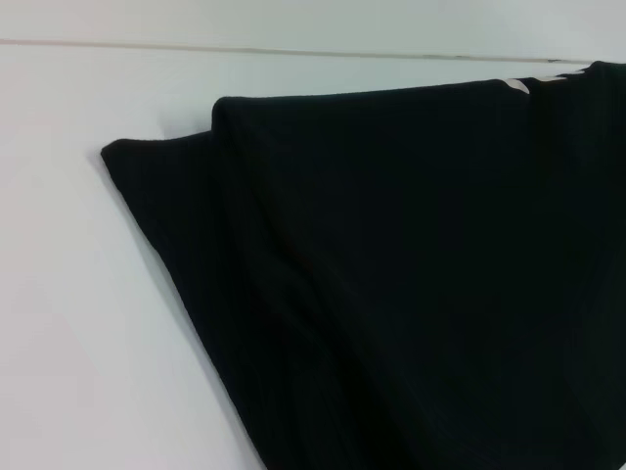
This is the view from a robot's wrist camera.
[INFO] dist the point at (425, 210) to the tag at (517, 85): 6.7 inches
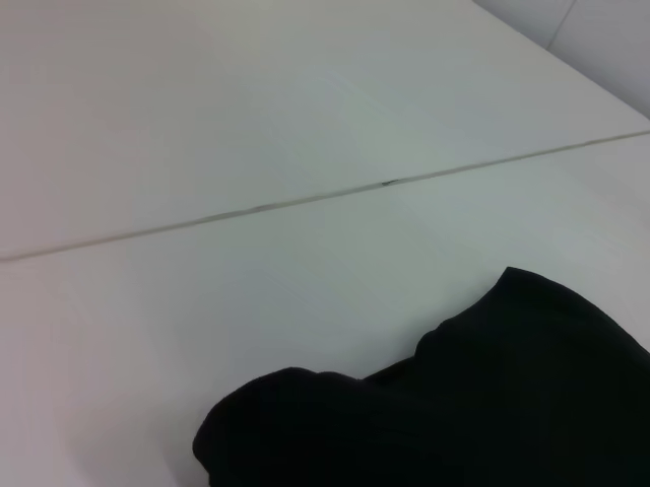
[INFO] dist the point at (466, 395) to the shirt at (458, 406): 0.4 inches
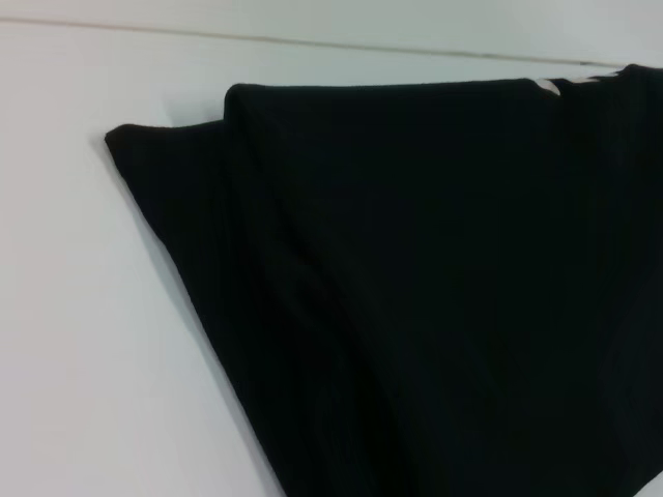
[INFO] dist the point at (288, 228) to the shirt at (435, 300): 2.9 inches
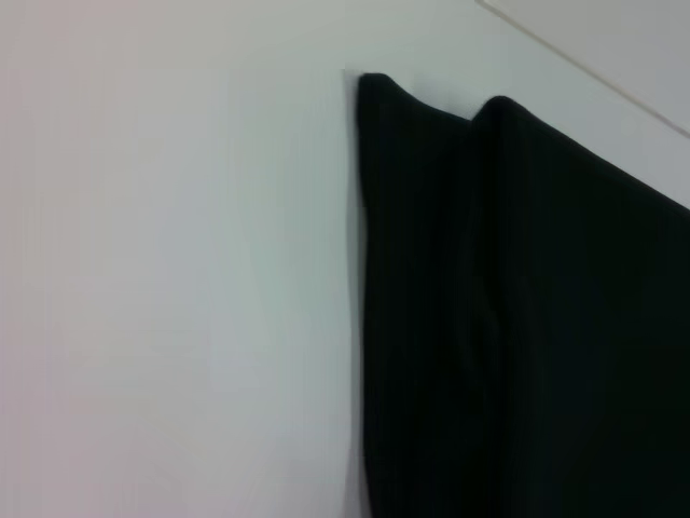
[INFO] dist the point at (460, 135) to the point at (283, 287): 4.7 inches
